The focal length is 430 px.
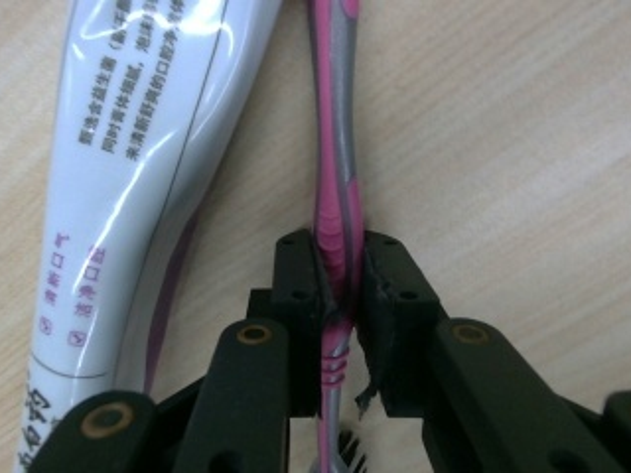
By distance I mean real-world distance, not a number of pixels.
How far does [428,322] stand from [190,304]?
6.6 centimetres

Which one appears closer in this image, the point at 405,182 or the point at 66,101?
the point at 66,101

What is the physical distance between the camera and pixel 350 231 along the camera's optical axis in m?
0.085

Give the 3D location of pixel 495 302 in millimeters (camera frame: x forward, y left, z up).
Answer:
(116, -48, -18)

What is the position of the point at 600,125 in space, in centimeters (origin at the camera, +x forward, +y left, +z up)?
(9.9, -6.5, 2.6)

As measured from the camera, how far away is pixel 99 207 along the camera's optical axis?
7.7cm

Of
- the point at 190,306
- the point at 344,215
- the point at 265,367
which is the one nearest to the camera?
the point at 265,367

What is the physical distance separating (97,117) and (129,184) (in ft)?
0.041

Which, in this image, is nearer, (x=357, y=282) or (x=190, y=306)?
(x=357, y=282)

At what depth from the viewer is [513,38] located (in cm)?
9.2

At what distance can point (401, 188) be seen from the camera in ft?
0.338

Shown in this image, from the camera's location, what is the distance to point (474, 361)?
0.207 feet

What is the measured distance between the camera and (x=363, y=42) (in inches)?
3.54

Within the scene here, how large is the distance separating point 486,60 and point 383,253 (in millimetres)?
48

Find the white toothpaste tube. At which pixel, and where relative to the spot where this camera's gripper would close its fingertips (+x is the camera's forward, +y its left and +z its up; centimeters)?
[131,186], offset (-3.7, 3.9, 1.7)

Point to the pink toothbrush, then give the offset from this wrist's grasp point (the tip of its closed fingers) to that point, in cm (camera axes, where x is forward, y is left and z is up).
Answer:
[338,198], offset (-3.1, 0.2, 1.5)

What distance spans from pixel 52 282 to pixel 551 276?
117 mm

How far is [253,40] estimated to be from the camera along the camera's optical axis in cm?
7.4

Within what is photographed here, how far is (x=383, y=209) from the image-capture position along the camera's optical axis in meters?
0.105
